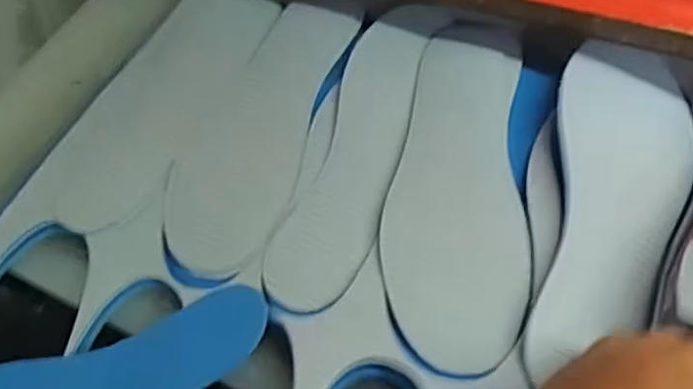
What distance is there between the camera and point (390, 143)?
1.551 ft

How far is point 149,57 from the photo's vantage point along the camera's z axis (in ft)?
1.597

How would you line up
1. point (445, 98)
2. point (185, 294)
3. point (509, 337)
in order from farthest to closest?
point (445, 98)
point (185, 294)
point (509, 337)

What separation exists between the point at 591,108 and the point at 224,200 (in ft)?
0.896

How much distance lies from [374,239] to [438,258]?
0.046 meters

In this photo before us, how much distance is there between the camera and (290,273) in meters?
0.437

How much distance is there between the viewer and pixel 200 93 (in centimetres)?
49.4

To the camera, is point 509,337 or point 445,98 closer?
point 509,337

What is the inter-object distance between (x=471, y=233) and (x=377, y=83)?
0.144 meters

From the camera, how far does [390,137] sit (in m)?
0.475

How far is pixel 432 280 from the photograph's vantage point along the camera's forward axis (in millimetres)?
418

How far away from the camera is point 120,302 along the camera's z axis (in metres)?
0.443

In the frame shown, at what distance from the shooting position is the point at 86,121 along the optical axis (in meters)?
0.495

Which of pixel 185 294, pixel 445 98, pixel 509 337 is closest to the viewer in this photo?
pixel 509 337

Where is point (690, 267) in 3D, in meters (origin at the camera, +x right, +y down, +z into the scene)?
(0.196, 0.042, 0.365)

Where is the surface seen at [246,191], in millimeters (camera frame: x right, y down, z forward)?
(-79, -2, 508)

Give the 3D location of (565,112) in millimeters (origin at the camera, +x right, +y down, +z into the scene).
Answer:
(148, -55, 431)

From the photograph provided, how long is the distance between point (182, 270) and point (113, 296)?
48 mm

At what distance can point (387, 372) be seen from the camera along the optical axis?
15.15 inches

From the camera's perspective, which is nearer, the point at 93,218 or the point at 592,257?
the point at 592,257

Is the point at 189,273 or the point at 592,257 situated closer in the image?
the point at 592,257

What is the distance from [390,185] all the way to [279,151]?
11.7 cm

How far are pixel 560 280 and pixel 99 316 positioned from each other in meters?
0.305
